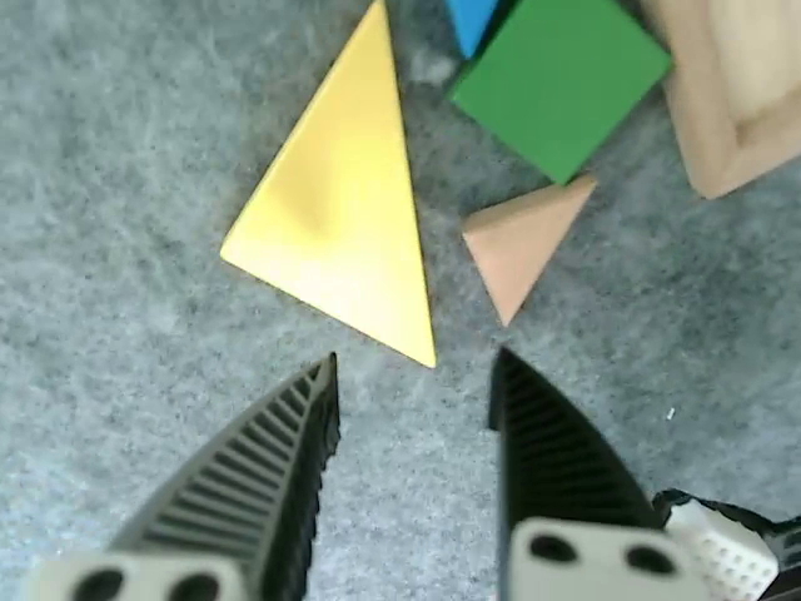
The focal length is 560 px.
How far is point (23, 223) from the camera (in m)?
0.137
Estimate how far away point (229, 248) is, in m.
0.142
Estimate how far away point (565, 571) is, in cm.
7.0
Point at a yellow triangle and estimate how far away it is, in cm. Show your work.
Location: (344, 220)
Endpoints: (244, 206), (411, 183)
Apparent span = √((411 - 244)² + (206 - 183)²) = 169 px
True span ≈ 4.1 cm
Depth = focal length · true span / apparent span = 560 · 4.1 / 169 = 13.6 cm
